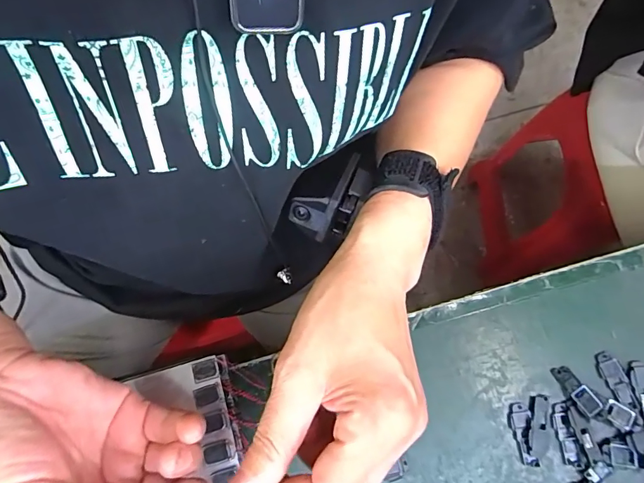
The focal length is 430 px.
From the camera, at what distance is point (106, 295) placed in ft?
1.261

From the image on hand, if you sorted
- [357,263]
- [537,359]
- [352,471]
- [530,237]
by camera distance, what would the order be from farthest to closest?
1. [530,237]
2. [537,359]
3. [357,263]
4. [352,471]

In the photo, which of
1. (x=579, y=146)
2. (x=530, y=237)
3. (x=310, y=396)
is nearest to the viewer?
(x=310, y=396)

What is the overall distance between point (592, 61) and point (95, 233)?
0.720m

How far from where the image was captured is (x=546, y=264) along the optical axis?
765 millimetres

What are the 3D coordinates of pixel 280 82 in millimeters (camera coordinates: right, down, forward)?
(-18, -67, 185)

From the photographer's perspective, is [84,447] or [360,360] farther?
[84,447]

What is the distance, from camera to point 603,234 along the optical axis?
25.51 inches

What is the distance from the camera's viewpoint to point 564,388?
0.959 feet

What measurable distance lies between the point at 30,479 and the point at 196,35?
192 millimetres

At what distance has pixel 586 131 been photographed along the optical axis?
66.5 centimetres

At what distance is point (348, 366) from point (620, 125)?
60.4cm

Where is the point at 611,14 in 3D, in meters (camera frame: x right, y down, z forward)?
(0.407, -0.318, 0.606)

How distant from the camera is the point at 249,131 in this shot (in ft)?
0.650

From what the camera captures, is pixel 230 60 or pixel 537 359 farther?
pixel 537 359

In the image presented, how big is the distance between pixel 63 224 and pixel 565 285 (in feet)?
1.074

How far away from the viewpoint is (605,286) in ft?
1.041

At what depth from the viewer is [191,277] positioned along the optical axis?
0.285 meters

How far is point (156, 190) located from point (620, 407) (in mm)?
325

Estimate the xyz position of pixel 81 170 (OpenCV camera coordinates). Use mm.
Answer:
(-108, -31, 196)

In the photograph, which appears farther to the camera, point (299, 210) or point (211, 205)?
point (299, 210)

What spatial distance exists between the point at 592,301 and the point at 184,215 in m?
0.292

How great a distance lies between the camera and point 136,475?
0.729 ft
